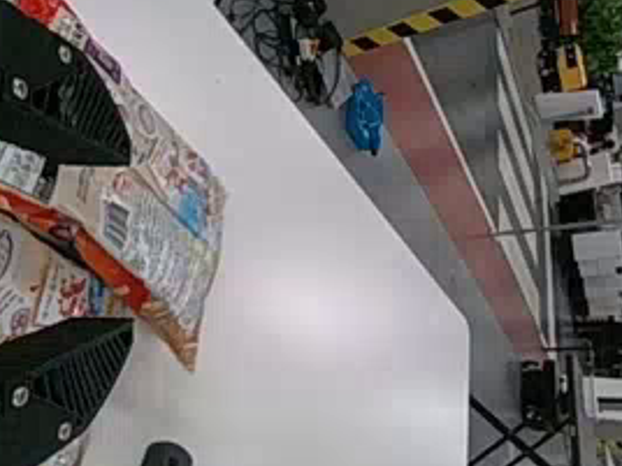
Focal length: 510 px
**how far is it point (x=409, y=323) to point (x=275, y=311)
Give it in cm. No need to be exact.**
about 38 cm

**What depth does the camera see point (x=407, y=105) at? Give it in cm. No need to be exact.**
about 317 cm

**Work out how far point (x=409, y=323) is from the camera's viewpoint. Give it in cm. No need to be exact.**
about 85 cm

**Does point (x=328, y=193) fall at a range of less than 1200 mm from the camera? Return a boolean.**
true

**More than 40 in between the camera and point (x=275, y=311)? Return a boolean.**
false

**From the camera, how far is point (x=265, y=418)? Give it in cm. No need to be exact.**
about 49 cm

